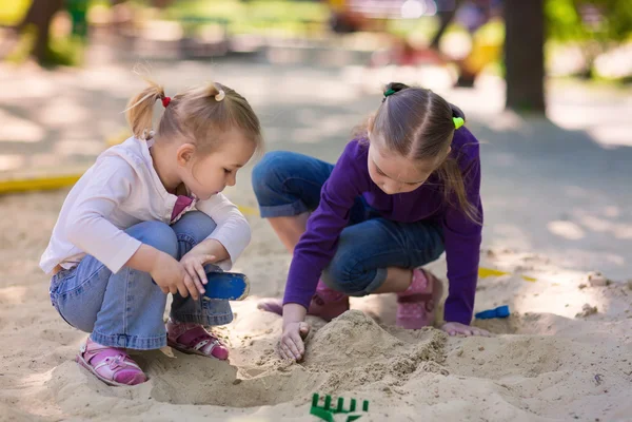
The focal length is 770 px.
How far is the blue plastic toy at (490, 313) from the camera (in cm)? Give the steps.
Edges: (475, 316), (510, 311)
Real size: about 12.5 cm
Size in pixels = sqrt((510 - 475)^2 + (316 - 311)^2) = 35 px
Distance from the camera = focal length * real size / size in pixels = 770 * 12.5 / 35 = 275.0 cm
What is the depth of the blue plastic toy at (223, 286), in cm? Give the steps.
Edges: (205, 284), (249, 288)
Real size: about 12.3 cm
Size in pixels = sqrt((249 - 205)^2 + (288 - 284)^2) = 44 px
Distance from the camera = focal length * real size / size in pixels = 770 * 12.3 / 44 = 215.2 cm
